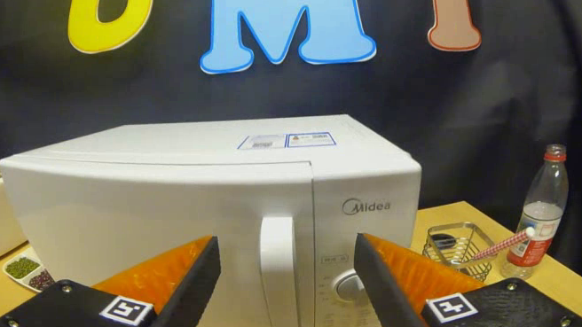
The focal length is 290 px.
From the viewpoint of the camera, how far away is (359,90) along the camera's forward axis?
1.744 ft

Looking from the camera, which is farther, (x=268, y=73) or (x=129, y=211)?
(x=268, y=73)

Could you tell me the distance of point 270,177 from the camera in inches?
6.72

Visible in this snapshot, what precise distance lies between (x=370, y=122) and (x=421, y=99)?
12.1cm

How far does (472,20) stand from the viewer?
45.8cm

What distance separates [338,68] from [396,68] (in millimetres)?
116

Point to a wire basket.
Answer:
(459, 245)

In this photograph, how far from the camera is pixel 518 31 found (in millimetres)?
425

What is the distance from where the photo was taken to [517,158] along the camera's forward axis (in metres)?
0.503

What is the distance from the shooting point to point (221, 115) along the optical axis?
1.893ft

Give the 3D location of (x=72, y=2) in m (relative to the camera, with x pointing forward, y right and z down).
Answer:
(0.483, -0.590, -0.458)

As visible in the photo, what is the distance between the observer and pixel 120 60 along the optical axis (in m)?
0.541

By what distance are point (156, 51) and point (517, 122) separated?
2.640 ft

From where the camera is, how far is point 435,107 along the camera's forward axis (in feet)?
1.734

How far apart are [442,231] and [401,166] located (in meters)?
0.256

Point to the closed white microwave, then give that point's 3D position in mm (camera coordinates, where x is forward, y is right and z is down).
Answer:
(176, 220), at (181, -75, 45)

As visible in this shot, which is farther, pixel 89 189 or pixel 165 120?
pixel 165 120

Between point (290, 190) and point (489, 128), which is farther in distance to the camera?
point (489, 128)

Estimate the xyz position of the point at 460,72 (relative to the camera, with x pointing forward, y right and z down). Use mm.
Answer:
(500, 352, -204)
